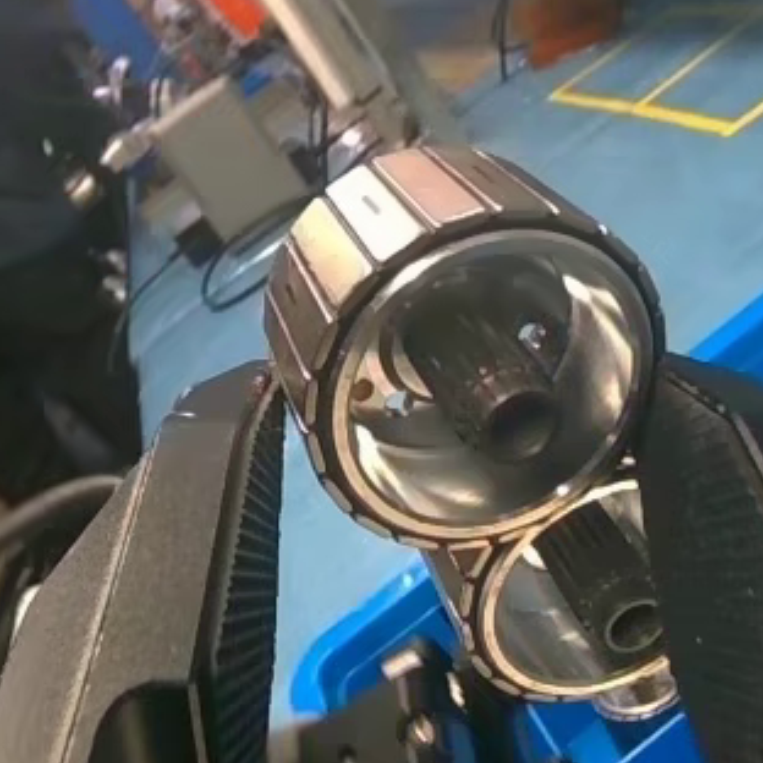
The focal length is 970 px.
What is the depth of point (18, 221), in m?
1.268
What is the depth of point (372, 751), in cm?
17.3
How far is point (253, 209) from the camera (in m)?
1.027
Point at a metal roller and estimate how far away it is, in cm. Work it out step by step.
Pixel: (463, 328)
Edge pixels: (392, 154), (544, 523)
Size in the image = √((544 - 392)² + (523 - 154)²) = 399 px
Physical size ≈ 4.0 cm
Depth = focal length × physical size / size in the image = 970 × 4.0 / 399 = 9.7 cm
